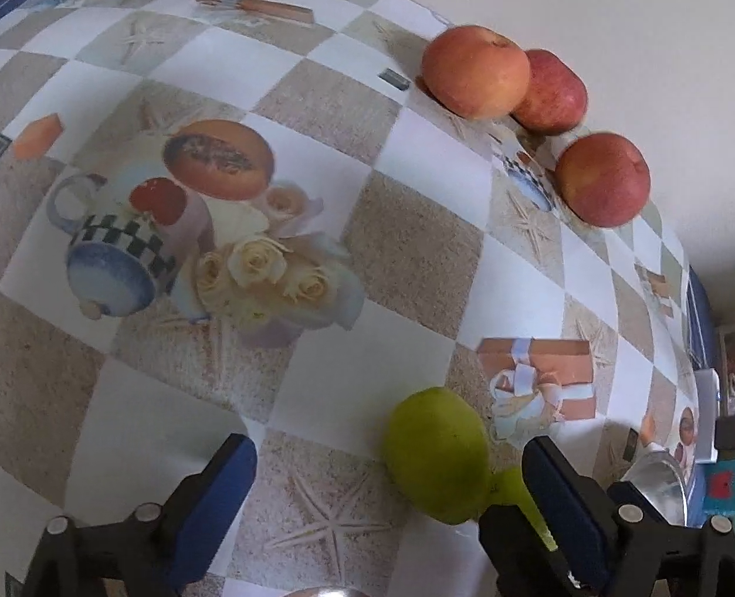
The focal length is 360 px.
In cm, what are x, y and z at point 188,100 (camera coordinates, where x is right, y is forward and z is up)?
(-8.9, 14.5, 10.1)

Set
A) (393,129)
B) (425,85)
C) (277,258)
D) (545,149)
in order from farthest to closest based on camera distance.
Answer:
(545,149)
(425,85)
(393,129)
(277,258)

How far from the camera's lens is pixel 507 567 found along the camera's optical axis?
0.079 m

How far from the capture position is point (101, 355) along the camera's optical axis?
0.105 metres

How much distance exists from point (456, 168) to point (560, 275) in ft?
0.307

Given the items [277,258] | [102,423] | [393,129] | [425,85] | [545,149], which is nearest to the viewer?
[102,423]

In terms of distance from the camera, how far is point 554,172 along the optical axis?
0.253m

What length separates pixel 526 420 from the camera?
6.65 inches

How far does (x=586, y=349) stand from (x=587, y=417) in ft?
0.142

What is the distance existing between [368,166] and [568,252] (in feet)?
0.489

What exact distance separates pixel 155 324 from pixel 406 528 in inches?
5.12

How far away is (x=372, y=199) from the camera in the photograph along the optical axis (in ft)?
0.546

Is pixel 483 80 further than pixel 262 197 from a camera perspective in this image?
Yes

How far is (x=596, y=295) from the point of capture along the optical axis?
0.219 meters

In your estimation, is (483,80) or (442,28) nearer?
(483,80)

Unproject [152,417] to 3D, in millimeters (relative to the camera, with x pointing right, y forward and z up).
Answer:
(-77, 107, -40)

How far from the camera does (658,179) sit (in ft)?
1.083

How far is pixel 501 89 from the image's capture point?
0.619ft

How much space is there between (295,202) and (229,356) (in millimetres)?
71

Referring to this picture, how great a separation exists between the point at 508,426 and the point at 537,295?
76 mm

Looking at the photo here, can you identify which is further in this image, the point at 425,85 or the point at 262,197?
the point at 425,85

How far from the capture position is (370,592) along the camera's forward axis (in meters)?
0.113

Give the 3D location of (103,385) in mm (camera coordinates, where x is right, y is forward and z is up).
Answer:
(-96, 102, -28)
